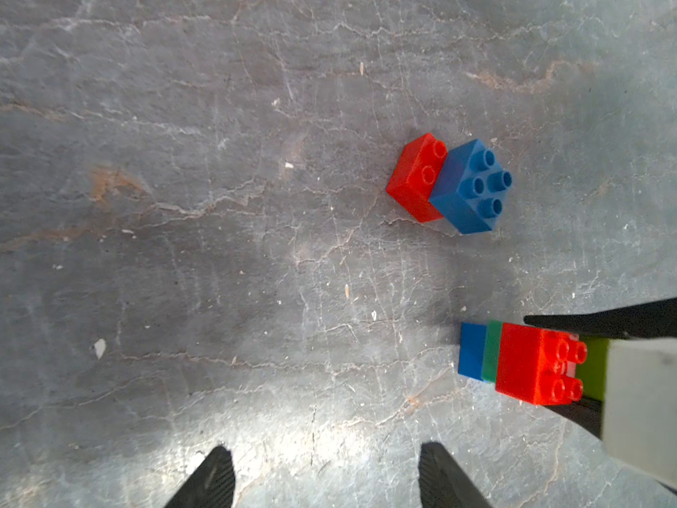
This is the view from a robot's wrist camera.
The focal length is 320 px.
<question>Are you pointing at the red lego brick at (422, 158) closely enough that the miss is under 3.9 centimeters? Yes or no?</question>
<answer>no</answer>
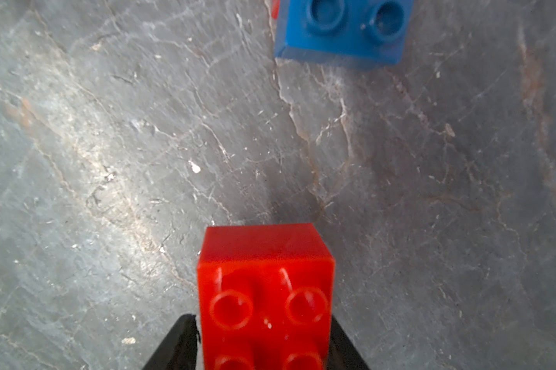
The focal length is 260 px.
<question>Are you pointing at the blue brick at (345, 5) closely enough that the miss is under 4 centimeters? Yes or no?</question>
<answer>no</answer>
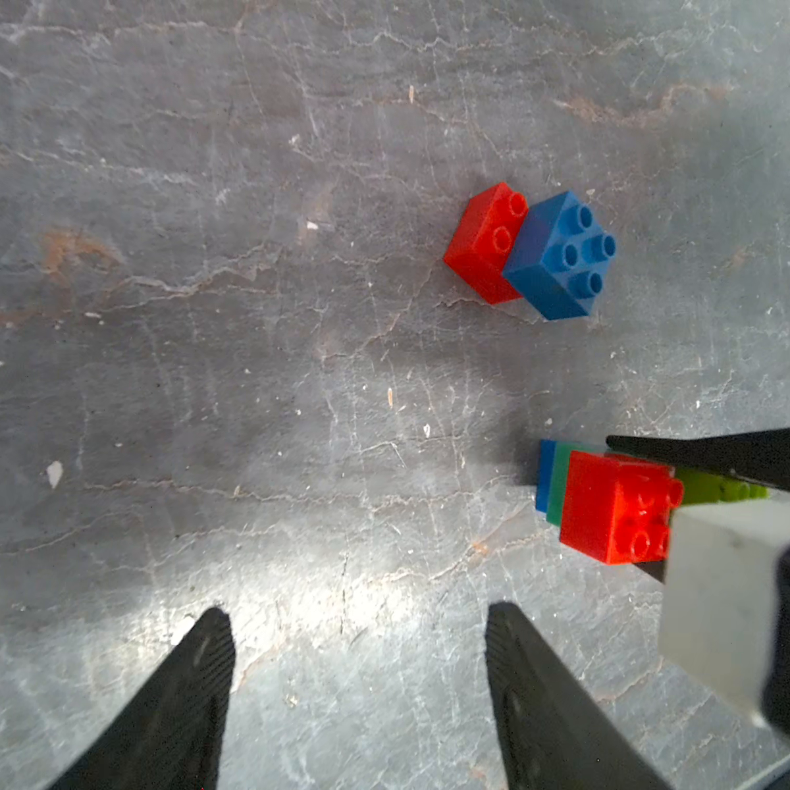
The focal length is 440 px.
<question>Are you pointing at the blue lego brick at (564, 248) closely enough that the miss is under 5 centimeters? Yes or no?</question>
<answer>no</answer>
